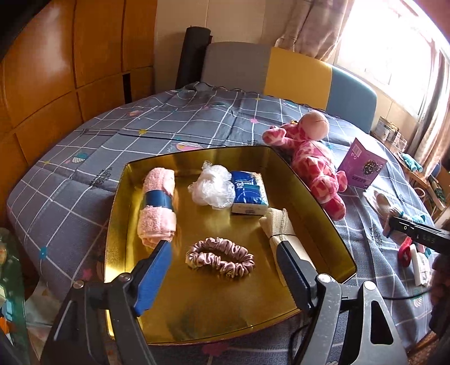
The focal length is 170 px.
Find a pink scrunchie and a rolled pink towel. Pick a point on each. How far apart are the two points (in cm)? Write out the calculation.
Pink scrunchie: at (221, 257), depth ≈ 20.6 cm
Rolled pink towel: at (157, 205), depth ≈ 22.3 cm
Offset in the image plane ≈ 10.7 cm
Depth offset = 22.3 − 20.6 = 1.7 cm
Total distance = √(offset in the image plane² + depth offset²) = √(10.7² + 1.7²) = 10.8 cm
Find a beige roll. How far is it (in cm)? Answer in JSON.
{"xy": [278, 227], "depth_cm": 21.9}
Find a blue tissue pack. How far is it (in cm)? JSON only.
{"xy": [249, 194], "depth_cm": 25.3}
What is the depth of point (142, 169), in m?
0.284
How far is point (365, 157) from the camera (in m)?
0.301
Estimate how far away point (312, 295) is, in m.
0.063
